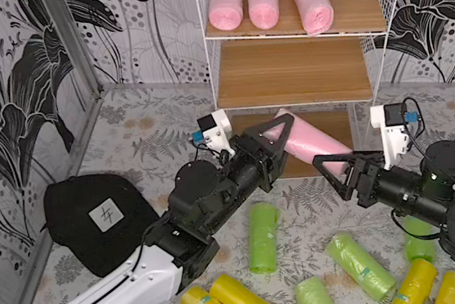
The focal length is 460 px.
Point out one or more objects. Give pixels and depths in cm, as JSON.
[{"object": "black baseball cap", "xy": [86, 213], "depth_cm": 91.5}]
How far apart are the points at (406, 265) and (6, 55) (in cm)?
88.4
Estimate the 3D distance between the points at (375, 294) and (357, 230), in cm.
14.9
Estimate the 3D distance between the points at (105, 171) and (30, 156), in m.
0.159
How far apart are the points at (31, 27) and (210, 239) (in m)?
0.678
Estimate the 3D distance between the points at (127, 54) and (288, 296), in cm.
72.9
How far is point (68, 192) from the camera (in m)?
0.944
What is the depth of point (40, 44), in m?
1.023
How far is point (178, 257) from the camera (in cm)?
57.7
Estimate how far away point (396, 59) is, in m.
1.218
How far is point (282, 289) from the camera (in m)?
0.891
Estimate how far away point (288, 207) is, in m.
1.006
